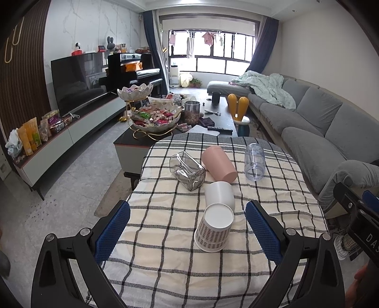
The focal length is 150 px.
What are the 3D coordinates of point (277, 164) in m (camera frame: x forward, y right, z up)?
(0.474, 0.334, -0.015)

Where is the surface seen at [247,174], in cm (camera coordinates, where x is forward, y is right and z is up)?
(40.5, 17.5, -3.9)

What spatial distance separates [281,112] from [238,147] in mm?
1210

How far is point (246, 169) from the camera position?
404 mm

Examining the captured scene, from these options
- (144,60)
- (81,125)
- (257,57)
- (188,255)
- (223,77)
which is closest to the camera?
(188,255)

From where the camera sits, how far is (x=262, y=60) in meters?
2.398

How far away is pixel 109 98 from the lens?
1.804 metres

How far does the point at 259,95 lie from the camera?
181.3cm

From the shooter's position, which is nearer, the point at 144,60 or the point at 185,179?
the point at 185,179

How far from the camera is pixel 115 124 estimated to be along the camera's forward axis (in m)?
1.950

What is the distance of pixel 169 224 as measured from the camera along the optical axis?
0.999ft

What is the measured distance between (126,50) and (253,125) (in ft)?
8.871

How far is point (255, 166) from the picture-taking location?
15.43 inches

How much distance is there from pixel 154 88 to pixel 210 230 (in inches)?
130.17

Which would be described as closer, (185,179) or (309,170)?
(185,179)

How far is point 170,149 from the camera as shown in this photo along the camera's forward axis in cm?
53.5

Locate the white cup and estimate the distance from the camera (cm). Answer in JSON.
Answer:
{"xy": [220, 194], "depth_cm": 30.7}

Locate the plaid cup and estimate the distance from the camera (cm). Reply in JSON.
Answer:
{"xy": [213, 228], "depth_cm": 21.1}

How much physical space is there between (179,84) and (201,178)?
4722 millimetres

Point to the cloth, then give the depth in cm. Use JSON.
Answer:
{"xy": [166, 260], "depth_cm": 23.4}
